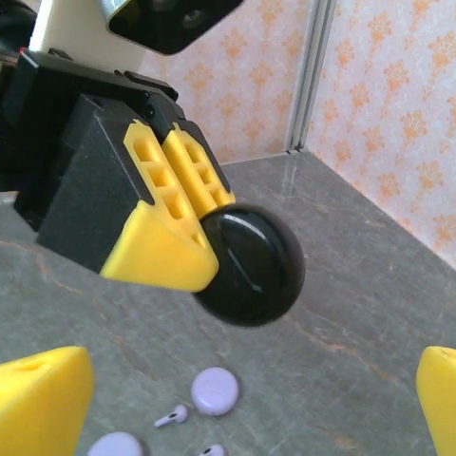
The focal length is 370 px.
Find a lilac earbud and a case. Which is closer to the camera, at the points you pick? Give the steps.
Lilac earbud: pixel (173, 416), depth ≈ 37.1 cm
Case: pixel (256, 271), depth ≈ 13.7 cm
Comparison: 13.7 < 37.1
Closer to the camera: case
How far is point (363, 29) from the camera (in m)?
0.705
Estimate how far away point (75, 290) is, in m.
0.486
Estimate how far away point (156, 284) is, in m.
0.139
